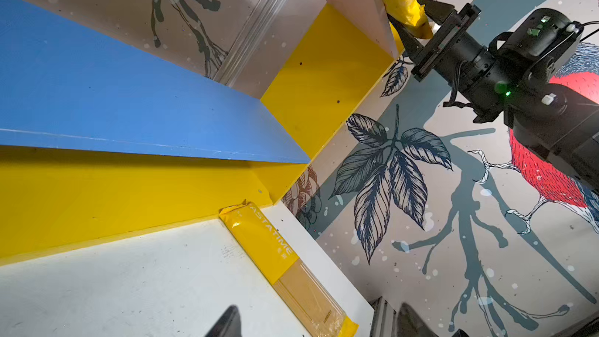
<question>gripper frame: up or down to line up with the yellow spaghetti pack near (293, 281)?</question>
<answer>Down</answer>
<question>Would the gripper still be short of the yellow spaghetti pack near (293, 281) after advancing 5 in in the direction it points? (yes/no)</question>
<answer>Yes</answer>
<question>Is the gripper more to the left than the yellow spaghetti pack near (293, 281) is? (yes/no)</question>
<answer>No</answer>
